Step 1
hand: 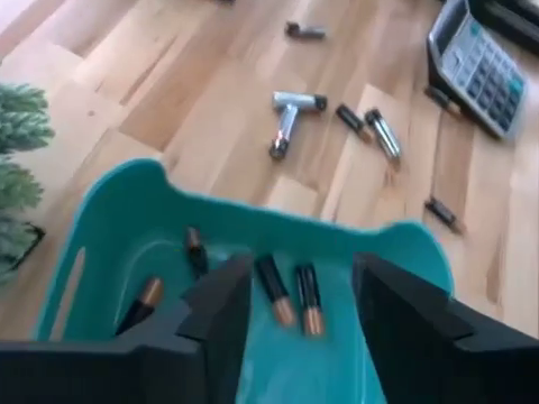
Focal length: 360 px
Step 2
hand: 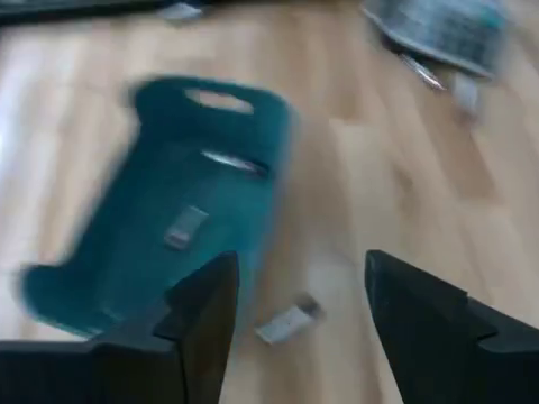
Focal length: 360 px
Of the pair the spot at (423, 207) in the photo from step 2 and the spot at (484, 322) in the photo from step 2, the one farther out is the spot at (423, 207) in the photo from step 2.
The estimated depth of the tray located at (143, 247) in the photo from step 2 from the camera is 0.31 m.
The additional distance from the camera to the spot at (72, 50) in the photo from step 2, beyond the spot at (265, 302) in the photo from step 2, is 0.16 m.
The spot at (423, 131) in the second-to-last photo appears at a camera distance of 0.37 m.
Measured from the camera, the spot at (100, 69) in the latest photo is 0.42 m away.
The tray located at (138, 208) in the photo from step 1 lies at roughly 0.22 m from the camera.
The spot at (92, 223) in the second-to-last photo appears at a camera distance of 0.18 m.
